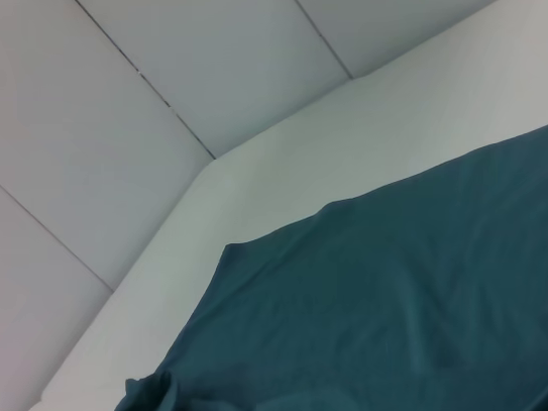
<question>i need the depth for the shirt located at (x=389, y=326)
(Unit: centimeters) Leave out the unit.</question>
<answer>46.7</answer>
<question>farther from camera: the spot at (x=546, y=272) or the spot at (x=317, y=365)?</question>
<answer>spot at (x=317, y=365)</answer>
<question>How far away from the viewer does the spot at (x=246, y=41) sit? (Unit: centimeters) Leave out the unit.</question>
<answer>108.4</answer>
<question>How far does the spot at (x=347, y=57) lie from the point of view of this shot? (Unit: centimeters) Leave out the unit.</question>
<answer>102.7</answer>
